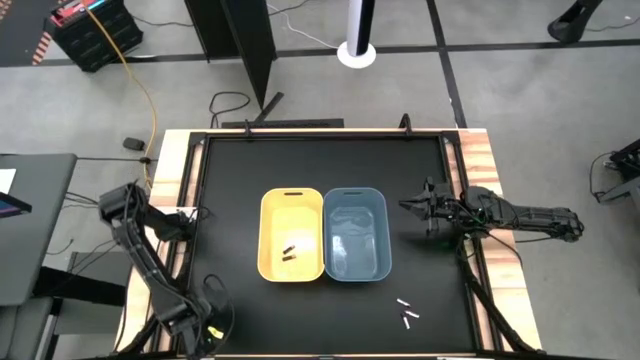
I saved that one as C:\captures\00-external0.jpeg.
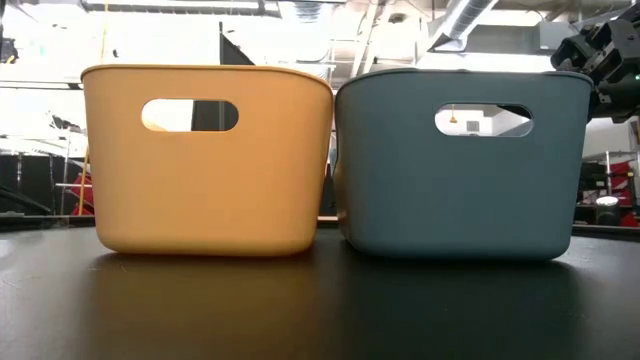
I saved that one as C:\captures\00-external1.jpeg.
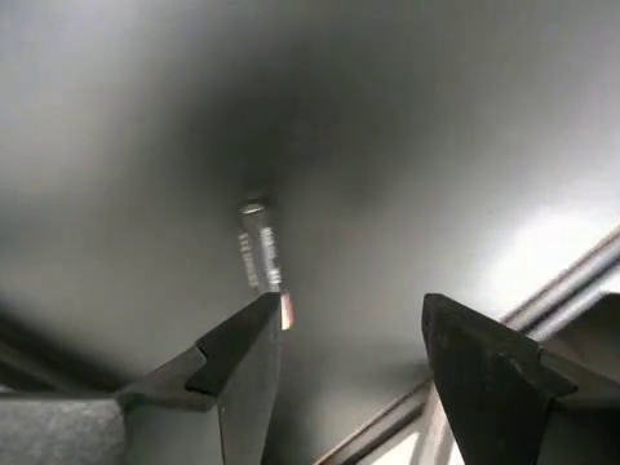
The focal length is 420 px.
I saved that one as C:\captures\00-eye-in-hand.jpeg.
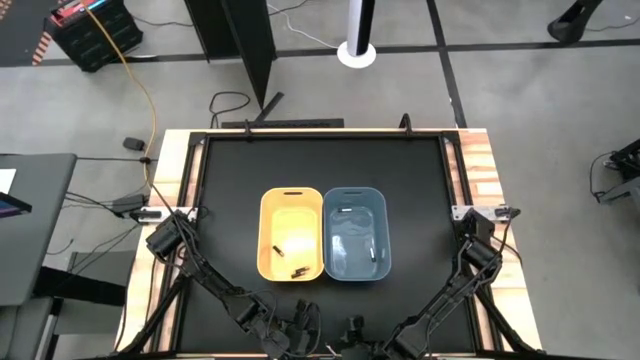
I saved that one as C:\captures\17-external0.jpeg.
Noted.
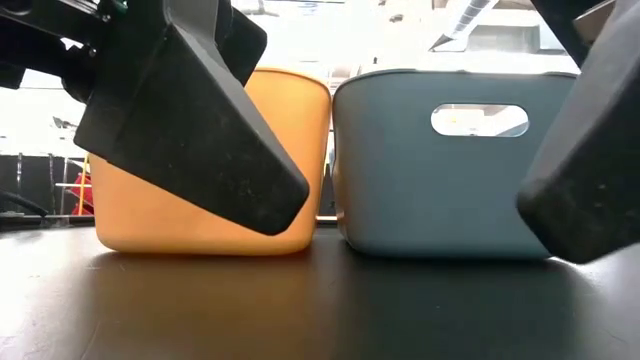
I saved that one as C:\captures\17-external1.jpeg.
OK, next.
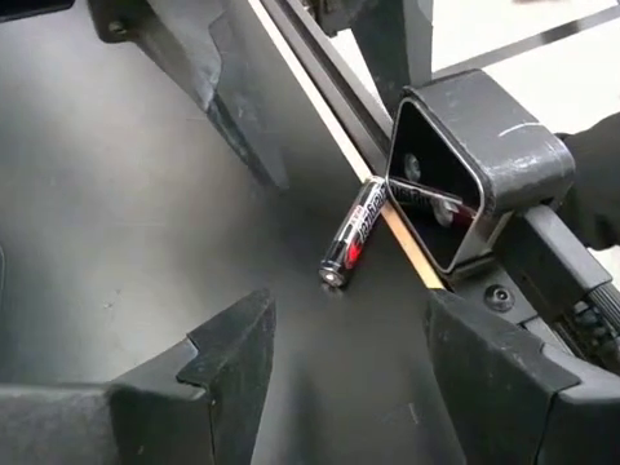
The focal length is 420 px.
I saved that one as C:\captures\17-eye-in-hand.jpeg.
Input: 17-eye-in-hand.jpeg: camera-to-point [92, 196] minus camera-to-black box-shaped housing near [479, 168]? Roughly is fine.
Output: 0.09 m
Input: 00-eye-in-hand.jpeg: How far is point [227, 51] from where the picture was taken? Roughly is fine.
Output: 0.12 m
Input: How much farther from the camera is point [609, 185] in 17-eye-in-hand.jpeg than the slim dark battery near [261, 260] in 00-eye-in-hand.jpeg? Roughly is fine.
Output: 0.24 m
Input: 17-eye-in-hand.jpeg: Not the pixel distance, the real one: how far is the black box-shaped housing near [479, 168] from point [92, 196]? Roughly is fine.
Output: 0.17 m
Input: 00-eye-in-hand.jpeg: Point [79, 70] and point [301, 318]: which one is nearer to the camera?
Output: point [79, 70]
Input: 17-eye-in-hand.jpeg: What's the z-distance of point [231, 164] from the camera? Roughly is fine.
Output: 0.19 m
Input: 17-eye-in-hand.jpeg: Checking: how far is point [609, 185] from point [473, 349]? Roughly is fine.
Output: 0.41 m
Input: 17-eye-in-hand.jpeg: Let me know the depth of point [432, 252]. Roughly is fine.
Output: 0.13 m
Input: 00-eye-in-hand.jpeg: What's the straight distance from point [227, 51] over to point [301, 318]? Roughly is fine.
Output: 0.10 m
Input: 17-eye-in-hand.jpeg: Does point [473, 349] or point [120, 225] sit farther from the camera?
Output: point [120, 225]
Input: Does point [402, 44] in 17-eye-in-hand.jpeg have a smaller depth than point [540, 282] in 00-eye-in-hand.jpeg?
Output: yes
